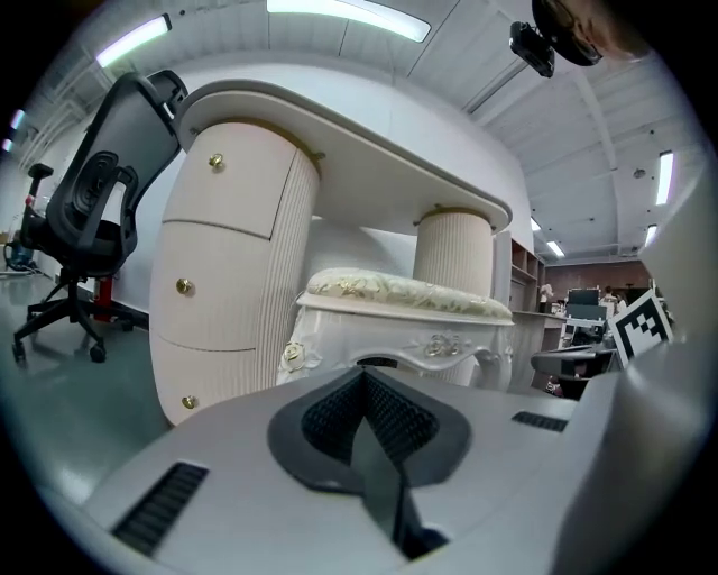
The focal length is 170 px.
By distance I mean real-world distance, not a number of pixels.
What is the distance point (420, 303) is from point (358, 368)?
0.346 ft

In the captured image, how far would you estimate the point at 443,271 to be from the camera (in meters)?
0.485

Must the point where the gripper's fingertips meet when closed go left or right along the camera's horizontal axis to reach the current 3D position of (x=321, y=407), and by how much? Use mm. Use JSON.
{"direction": "left", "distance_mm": 26}

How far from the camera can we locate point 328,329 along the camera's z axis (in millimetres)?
153

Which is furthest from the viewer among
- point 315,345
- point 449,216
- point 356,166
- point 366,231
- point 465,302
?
point 366,231

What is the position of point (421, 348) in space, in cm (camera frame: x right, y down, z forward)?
(7.0, 7.2, 18.1)

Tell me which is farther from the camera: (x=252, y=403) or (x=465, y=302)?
(x=465, y=302)

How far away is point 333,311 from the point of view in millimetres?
156

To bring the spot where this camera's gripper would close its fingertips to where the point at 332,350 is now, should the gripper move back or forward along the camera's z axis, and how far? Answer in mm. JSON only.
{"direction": "forward", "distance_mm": 42}

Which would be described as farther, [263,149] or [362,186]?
[362,186]

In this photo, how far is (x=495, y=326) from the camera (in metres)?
0.224

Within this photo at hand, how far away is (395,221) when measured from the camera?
0.626m

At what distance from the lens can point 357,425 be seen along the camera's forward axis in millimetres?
96

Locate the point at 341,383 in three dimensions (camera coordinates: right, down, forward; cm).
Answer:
(-1.0, 5.5, 8.8)

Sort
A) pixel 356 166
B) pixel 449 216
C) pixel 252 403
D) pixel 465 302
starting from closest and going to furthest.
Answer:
pixel 252 403
pixel 465 302
pixel 356 166
pixel 449 216

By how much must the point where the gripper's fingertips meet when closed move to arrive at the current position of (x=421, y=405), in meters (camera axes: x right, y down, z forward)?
(0.019, -0.001, -0.047)

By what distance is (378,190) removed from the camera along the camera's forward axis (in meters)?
0.453

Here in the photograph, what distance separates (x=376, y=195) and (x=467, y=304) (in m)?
0.423

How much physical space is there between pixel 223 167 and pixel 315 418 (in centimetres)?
36.6

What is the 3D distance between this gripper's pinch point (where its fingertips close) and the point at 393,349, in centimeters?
6.9

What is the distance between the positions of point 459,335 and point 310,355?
0.183 m

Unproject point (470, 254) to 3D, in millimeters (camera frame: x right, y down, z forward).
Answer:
(335, -96, 456)

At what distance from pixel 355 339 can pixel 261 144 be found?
374mm

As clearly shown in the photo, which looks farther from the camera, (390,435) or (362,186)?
(362,186)

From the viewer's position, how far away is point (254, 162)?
0.237 metres

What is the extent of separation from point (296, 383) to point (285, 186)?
1.137ft

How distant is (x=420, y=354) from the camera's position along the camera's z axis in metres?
0.180
